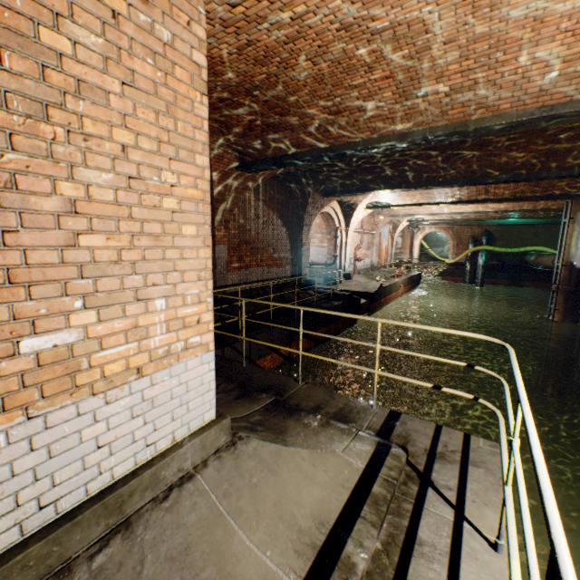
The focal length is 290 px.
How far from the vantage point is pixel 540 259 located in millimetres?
20141

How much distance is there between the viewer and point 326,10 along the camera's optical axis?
303cm

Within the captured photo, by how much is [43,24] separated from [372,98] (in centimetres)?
451

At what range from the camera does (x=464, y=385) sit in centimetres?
1628

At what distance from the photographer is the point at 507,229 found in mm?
28484

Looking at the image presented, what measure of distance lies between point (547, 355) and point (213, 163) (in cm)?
1783

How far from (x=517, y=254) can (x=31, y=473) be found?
35884mm

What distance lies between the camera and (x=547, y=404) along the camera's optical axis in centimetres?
1383

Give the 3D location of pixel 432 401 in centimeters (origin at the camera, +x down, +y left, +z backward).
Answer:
(557, -710, -1443)

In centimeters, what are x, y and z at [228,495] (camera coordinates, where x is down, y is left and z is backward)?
(164, 49, -232)

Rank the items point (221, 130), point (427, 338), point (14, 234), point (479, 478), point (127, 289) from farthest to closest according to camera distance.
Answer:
1. point (427, 338)
2. point (221, 130)
3. point (479, 478)
4. point (127, 289)
5. point (14, 234)

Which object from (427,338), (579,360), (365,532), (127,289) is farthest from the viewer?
(427,338)

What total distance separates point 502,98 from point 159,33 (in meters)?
4.86

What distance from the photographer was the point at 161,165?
2031mm

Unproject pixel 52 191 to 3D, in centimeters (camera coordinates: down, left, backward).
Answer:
(-52, 126, -154)

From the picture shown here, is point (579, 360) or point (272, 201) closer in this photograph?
point (272, 201)

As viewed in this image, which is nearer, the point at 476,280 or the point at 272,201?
the point at 272,201

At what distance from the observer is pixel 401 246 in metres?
34.1

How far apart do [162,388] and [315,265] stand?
49.0ft

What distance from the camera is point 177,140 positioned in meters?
2.11

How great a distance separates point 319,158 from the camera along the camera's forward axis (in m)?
6.71

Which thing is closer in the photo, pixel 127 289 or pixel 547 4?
pixel 127 289

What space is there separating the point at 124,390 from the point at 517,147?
371 inches
